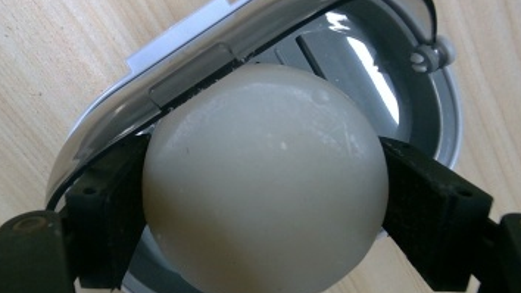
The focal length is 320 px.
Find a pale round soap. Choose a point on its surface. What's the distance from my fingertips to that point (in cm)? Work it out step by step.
Where the fingertips would meet: at (255, 153), depth ≈ 11.2 cm
Pale round soap: at (264, 175), depth ≈ 7.5 cm
Forward = object depth − fingertip depth = 7.5 − 11.2 = -3.7 cm
Right of the fingertips ≈ -0.1 cm
Down from the fingertips ≈ 0.3 cm
Distance = √(forward² + right² + down²) = √((-3.7)² + (-0.1)² + 0.3²) = 3.7 cm
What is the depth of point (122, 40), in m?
0.13
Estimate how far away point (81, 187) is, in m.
0.07
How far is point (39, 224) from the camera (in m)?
0.06
